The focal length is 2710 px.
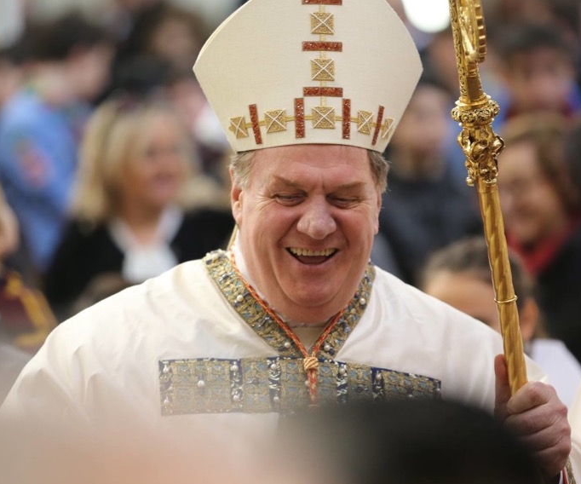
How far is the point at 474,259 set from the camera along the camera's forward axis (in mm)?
10140

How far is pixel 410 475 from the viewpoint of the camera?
2432 millimetres

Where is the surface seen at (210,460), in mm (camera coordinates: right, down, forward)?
(-68, 188, 2325)

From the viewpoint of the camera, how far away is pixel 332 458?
2399 millimetres

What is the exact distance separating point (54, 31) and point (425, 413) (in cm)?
2173

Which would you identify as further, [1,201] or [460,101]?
[1,201]

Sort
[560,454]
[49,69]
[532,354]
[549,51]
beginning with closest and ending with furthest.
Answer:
[560,454] < [532,354] < [549,51] < [49,69]

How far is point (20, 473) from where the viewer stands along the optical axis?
226cm

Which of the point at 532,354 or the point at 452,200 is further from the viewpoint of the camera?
the point at 452,200

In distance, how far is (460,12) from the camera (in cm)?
674

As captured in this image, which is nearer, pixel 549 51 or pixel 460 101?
pixel 460 101

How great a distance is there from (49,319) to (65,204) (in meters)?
7.24

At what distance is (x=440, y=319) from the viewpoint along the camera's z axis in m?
7.67

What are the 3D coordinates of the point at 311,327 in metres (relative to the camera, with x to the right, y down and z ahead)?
(0.06, 0.23, 7.40)

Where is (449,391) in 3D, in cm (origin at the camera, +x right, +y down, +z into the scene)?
(39, 37, 665)

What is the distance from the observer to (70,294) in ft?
48.7

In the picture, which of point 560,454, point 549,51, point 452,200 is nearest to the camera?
point 560,454

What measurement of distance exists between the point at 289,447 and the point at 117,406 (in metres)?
4.51

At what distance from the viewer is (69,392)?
6.94m

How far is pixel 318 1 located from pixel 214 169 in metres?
13.8

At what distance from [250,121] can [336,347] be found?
652 millimetres

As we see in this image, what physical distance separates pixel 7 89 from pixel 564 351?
13.2 meters

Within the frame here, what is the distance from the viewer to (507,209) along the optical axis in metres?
13.7
